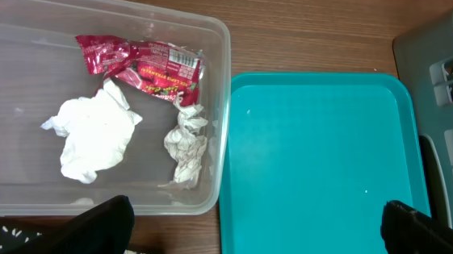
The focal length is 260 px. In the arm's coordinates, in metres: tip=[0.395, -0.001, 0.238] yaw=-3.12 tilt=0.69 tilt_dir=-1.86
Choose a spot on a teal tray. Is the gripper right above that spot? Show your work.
Teal tray: pixel (323, 157)
Spot straight below the gripper: (217, 187)
Gap right in the picture ≈ 0.157 m
Gap up in the picture ≈ 0.033 m
Picture right, in the arm's axes = (cos(yaw), sin(yaw)) = (cos(-3.12), sin(-3.12)) = (-1.000, -0.022)
Picture up, in the arm's axes = (-sin(yaw), cos(yaw)) = (0.022, -1.000)
Move = gap right × picture right + gap up × picture up = 0.157 × (-1.000, -0.022) + 0.033 × (0.022, -1.000) = (-0.156, -0.036) m
Goal = tip + move = (0.395, -0.001) + (-0.156, -0.036) = (0.239, -0.037) m
Length of the move = √((-0.156)² + (-0.036)²) = 0.160 m
Lined up (within 0.02 m)? 0.160 ≥ 0.02, so no
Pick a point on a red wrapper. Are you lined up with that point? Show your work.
Red wrapper: pixel (153, 64)
Spot straight below the gripper: (217, 187)
Gap right in the picture ≈ -0.074 m
Gap up in the picture ≈ 0.136 m
Picture right, in the arm's axes = (cos(yaw), sin(yaw)) = (cos(-3.12), sin(-3.12)) = (-1.000, -0.022)
Picture up, in the arm's axes = (-sin(yaw), cos(yaw)) = (0.022, -1.000)
Move = gap right × picture right + gap up × picture up = -0.074 × (-1.000, -0.022) + 0.136 × (0.022, -1.000) = (0.077, -0.134) m
Goal = tip + move = (0.395, -0.001) + (0.077, -0.134) = (0.472, -0.135) m
Length of the move = √(0.077² + (-0.134)²) = 0.155 m
Lined up (within 0.02 m)? 0.155 ≥ 0.02, so no
